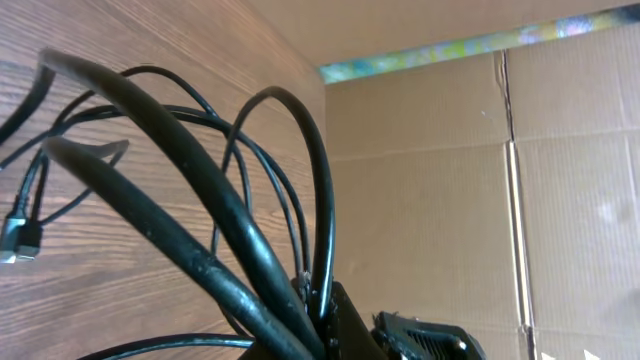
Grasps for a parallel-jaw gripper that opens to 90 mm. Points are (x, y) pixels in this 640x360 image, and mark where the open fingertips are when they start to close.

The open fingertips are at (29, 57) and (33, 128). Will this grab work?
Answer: Yes

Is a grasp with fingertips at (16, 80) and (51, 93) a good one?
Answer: Yes

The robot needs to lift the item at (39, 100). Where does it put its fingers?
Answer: [[6, 83], [55, 103]]

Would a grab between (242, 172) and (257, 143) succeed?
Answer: Yes

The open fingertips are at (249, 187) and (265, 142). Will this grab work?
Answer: Yes

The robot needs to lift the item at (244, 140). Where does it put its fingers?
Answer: [[234, 128], [268, 188]]

